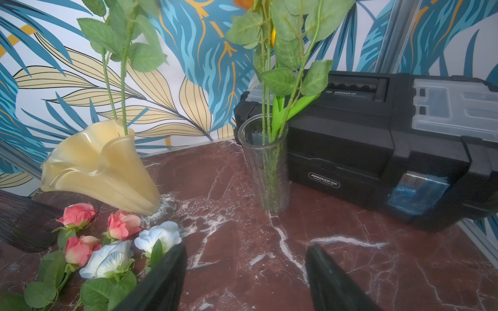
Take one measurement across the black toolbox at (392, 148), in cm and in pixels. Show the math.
Actual span ~ 23.8 cm
Endpoints: (391, 214), (395, 74)
Span in the image = sqrt((395 - 391)**2 + (214 - 74)**2) = 140 px
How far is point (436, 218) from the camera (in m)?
0.269
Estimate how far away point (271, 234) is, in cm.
36.2
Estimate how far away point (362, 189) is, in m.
0.313
